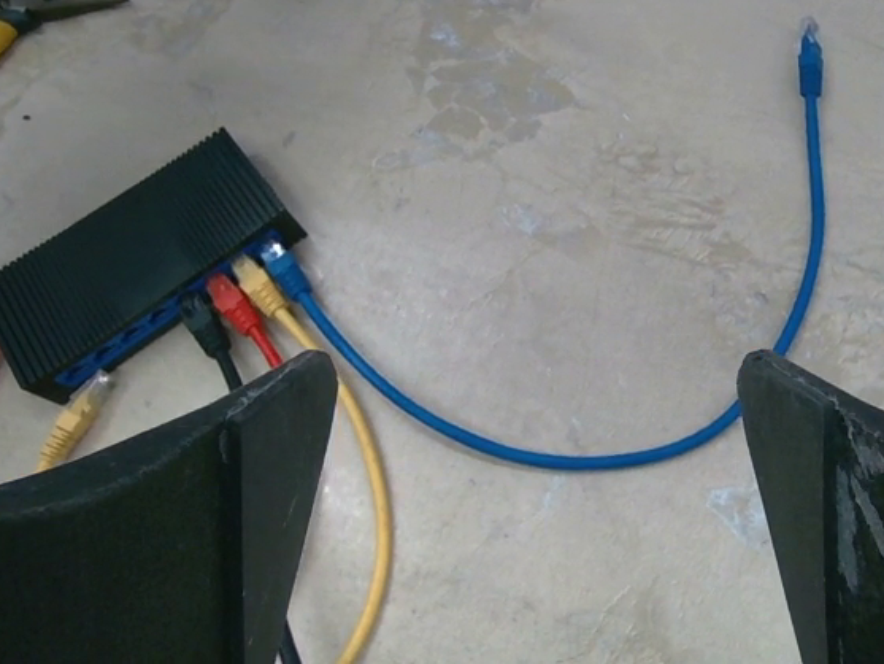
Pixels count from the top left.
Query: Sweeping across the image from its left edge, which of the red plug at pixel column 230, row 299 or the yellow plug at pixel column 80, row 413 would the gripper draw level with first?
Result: The yellow plug.
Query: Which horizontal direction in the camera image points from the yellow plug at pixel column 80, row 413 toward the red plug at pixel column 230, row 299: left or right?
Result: Right.
